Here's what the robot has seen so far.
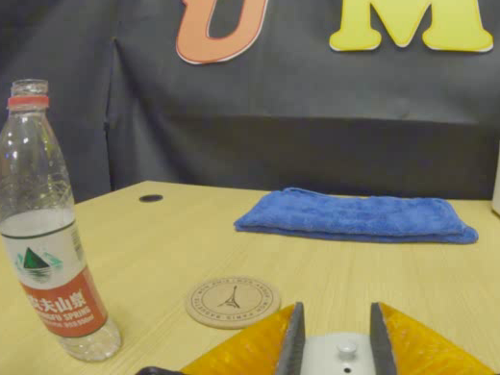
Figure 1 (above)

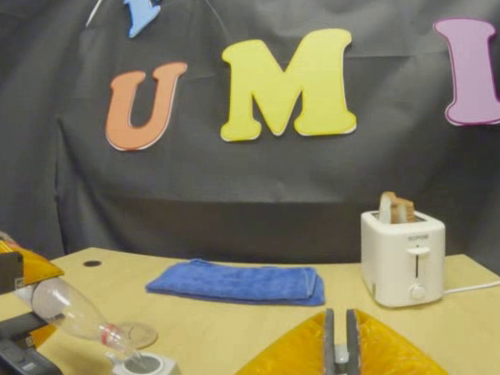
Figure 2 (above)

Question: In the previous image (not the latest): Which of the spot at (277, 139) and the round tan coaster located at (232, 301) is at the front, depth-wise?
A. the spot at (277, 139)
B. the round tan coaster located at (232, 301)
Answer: B.

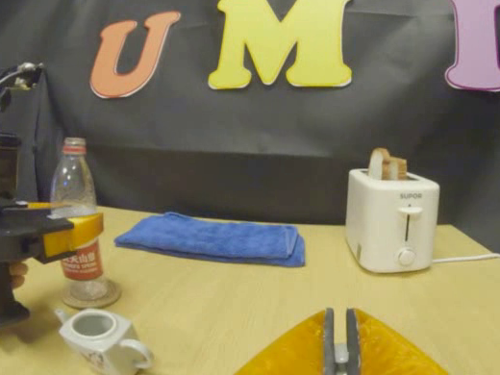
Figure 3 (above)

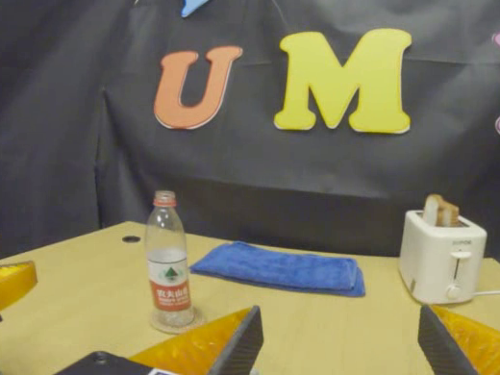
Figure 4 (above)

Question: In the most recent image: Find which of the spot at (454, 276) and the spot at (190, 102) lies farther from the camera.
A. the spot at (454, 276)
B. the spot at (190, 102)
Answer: B.

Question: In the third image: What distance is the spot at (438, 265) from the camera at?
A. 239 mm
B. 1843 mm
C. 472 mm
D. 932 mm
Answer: C.

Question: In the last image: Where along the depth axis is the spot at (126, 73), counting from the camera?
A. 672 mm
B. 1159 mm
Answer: B.

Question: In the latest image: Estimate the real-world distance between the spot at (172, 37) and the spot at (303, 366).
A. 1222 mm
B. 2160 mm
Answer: A.

